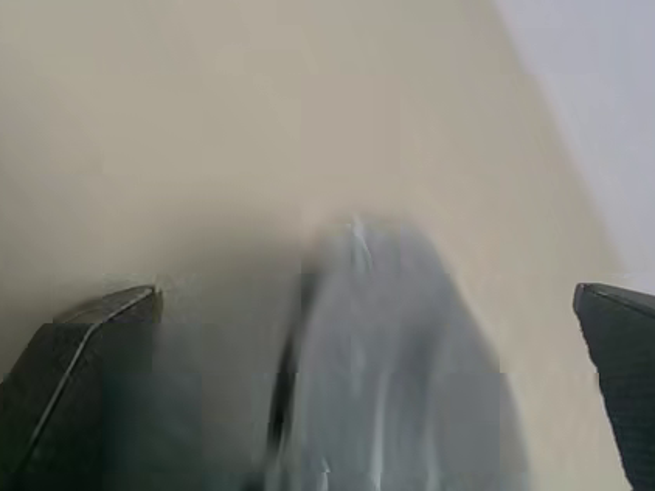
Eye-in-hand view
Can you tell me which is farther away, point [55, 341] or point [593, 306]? Point [593, 306]
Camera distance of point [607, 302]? 95 millimetres
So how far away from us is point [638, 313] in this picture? 86 millimetres
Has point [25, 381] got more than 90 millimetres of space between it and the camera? No
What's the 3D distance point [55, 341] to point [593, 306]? 80 millimetres
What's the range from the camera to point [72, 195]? 96 millimetres
